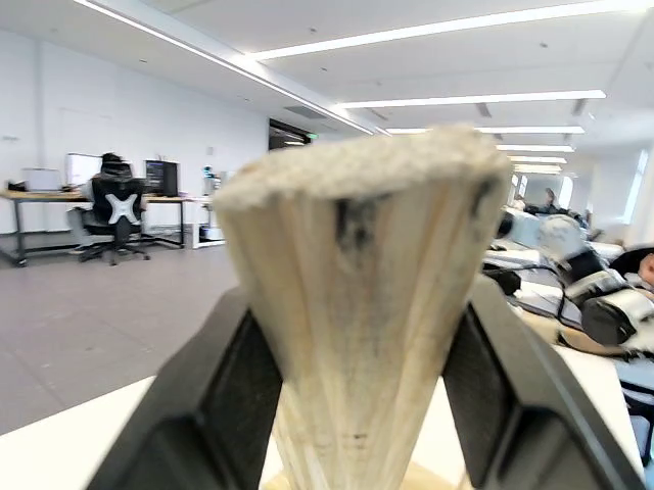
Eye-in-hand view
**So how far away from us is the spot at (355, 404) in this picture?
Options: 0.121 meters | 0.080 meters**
0.080 meters

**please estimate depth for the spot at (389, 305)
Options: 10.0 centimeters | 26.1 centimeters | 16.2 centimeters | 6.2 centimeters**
6.2 centimeters

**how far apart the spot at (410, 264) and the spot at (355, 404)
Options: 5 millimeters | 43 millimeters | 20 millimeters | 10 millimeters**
43 millimeters

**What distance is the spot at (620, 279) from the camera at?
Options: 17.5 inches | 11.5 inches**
17.5 inches

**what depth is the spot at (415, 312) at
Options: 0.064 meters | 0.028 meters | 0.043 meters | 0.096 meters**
0.064 meters

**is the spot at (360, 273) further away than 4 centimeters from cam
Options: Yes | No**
Yes

